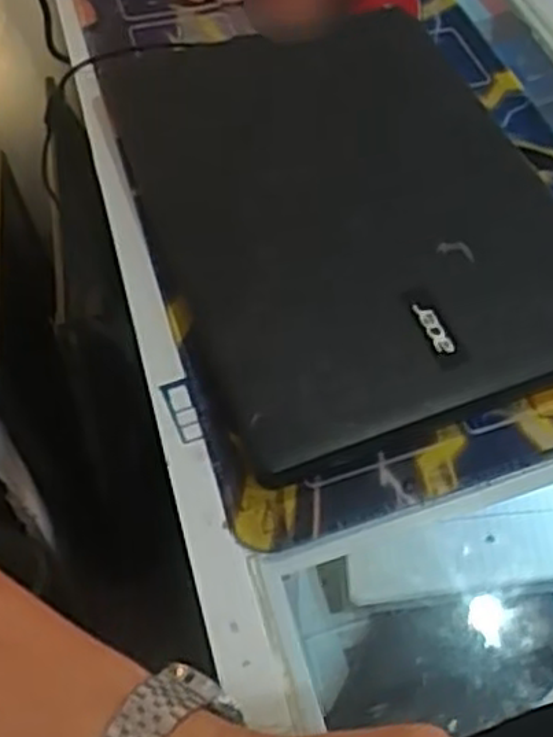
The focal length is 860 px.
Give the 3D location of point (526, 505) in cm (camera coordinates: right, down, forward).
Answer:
(17.9, 9.8, 61.0)

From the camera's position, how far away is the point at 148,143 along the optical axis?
0.570 metres

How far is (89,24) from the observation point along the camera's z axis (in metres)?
0.678

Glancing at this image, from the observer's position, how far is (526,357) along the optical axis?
458mm

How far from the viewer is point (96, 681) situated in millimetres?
351

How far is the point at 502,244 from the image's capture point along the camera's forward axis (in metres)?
0.504

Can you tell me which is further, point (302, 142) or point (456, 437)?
point (302, 142)

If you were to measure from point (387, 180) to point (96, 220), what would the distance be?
50.5 cm

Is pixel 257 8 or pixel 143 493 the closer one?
pixel 257 8

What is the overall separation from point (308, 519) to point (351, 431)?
4.9 centimetres

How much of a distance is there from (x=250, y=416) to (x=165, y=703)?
146 millimetres

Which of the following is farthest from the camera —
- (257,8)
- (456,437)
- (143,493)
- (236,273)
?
(143,493)

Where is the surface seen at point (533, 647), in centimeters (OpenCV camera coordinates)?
(17.7, 19.0, 59.1)

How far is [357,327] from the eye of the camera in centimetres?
48.0

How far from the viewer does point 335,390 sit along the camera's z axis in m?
0.440

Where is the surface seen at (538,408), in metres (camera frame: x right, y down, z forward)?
(0.145, 0.022, 0.465)

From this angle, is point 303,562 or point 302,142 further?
point 302,142

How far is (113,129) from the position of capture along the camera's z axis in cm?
58.9

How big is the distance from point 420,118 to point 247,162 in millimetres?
125

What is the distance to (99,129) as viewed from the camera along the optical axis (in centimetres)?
59.6

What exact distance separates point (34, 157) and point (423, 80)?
29.62 inches

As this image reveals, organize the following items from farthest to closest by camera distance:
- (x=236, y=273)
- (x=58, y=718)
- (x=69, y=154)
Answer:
(x=69, y=154) > (x=236, y=273) > (x=58, y=718)

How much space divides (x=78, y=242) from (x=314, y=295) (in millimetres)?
540
